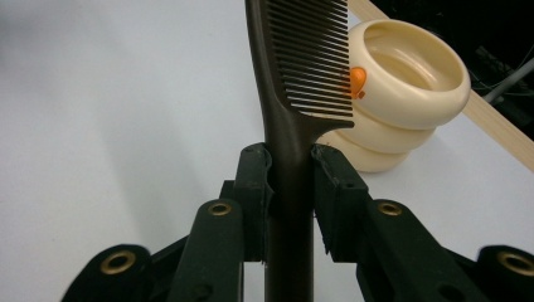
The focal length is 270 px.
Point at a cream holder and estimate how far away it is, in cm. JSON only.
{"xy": [392, 97], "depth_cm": 17.8}
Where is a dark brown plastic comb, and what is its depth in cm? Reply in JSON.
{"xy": [297, 28], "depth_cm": 11.2}
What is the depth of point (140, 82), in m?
0.264
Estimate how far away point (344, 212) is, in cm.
7.3
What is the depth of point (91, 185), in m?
0.203
